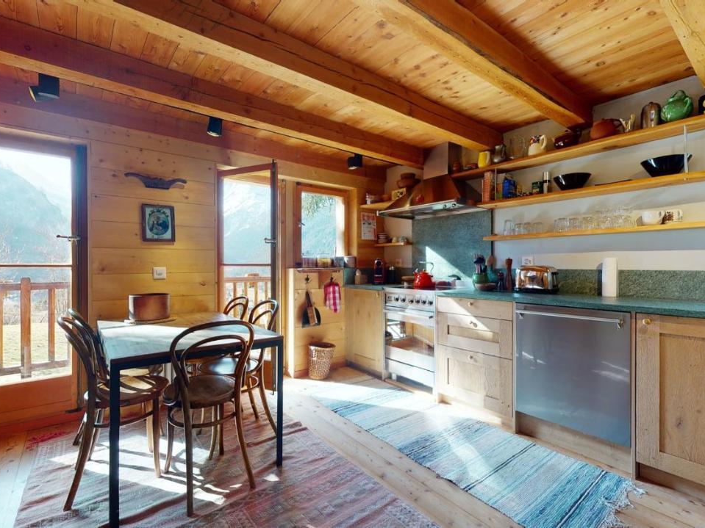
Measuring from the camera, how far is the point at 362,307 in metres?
3.95

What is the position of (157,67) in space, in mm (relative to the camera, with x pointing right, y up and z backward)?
(-1219, 1229, -2256)

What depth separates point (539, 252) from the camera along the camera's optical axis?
10.2 feet

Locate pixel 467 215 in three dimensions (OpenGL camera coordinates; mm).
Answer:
(1123, 475, -3640)

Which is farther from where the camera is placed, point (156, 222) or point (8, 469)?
point (156, 222)

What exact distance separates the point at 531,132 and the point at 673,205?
3.98ft

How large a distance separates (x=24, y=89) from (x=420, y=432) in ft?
11.8

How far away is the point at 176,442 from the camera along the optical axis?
7.96 feet

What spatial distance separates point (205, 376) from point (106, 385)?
1.85ft

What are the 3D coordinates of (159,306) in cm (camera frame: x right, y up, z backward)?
(-136, -30, -253)

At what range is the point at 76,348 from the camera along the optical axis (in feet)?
5.76

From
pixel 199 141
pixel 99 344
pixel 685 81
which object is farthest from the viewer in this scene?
pixel 199 141

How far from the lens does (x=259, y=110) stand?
273 cm

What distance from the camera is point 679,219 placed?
2.43 metres

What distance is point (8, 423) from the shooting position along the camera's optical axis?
96.8 inches

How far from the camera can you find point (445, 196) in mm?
3370

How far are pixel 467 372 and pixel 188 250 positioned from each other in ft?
8.24

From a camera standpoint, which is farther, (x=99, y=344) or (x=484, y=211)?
(x=484, y=211)

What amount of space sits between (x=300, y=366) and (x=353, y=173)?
2234 millimetres

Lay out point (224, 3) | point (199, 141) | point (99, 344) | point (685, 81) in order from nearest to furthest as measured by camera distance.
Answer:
point (224, 3), point (99, 344), point (685, 81), point (199, 141)

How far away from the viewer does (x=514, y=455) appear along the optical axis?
231 centimetres

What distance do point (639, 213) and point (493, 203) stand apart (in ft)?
3.32

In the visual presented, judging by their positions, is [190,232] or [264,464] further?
[190,232]
